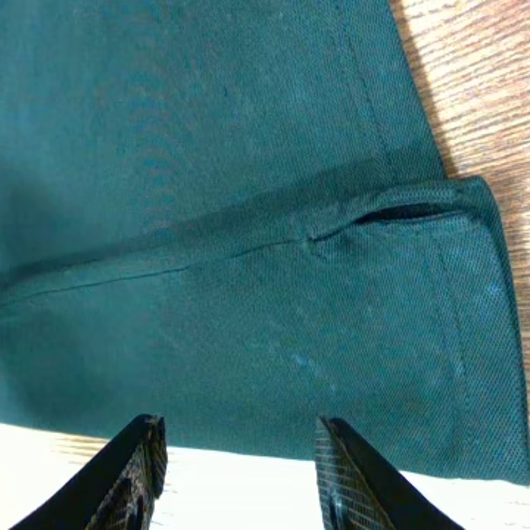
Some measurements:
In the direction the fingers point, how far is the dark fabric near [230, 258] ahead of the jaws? 11.0 centimeters
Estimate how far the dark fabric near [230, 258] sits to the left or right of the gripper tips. Left 0.5 centimeters
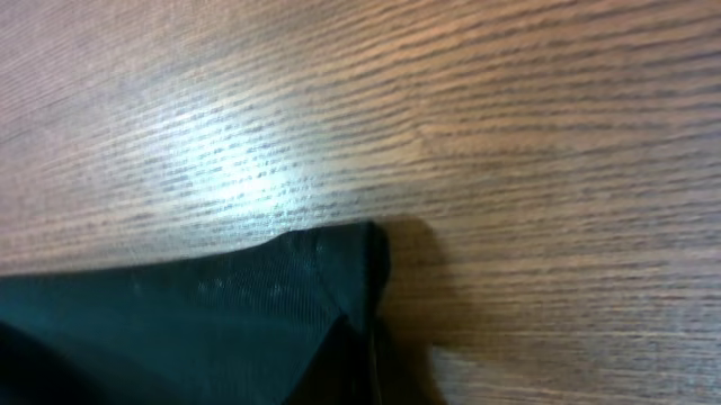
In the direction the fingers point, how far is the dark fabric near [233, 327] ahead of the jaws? 2.2 centimeters
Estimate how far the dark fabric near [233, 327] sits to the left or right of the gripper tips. Left 4.2 centimeters
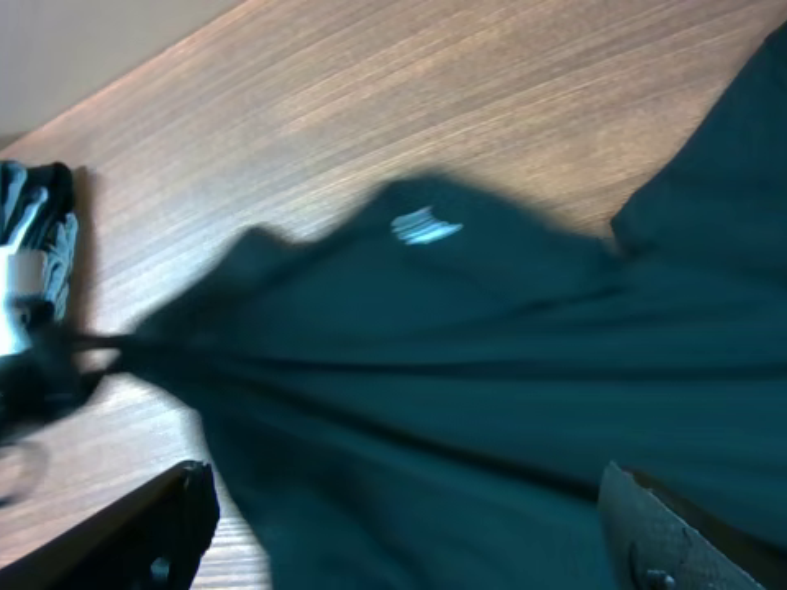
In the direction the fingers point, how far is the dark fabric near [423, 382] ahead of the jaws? 26.4 centimeters
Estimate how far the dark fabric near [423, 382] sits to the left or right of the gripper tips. Right 1.1 centimeters
